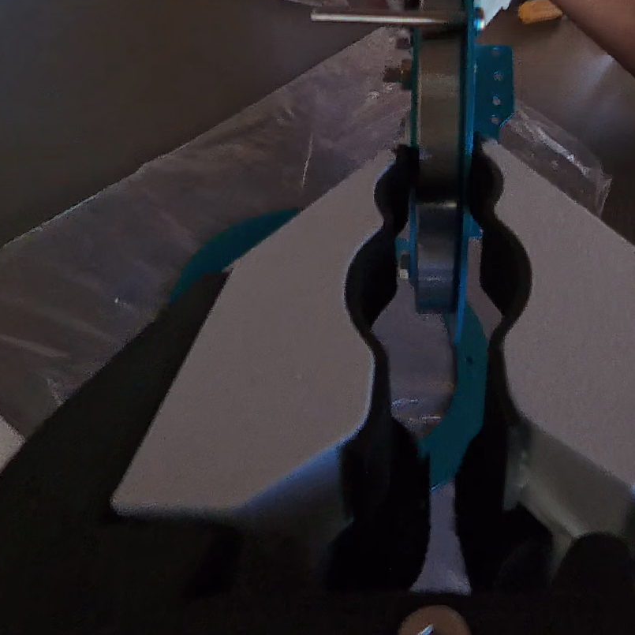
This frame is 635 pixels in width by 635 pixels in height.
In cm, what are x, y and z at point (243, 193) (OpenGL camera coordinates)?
(-2.7, 5.2, -26.2)

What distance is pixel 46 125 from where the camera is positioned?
25.3 cm

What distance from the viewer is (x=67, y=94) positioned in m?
0.264

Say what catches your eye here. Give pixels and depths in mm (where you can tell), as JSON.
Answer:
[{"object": "grey ring", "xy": [440, 97]}, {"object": "small blue bracket", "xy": [498, 89], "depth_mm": 154}, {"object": "thin metal rod", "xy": [371, 17], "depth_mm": 127}]

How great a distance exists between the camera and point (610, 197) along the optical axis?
1.131 feet

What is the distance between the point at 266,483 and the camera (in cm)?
7.2

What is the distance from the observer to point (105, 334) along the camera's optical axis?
0.214 metres

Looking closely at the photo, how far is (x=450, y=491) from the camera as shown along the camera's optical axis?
0.709 ft

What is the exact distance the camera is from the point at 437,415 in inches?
9.07

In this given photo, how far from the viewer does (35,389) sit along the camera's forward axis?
0.200 metres

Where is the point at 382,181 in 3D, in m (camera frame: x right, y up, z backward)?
(0.012, 0.026, -0.114)
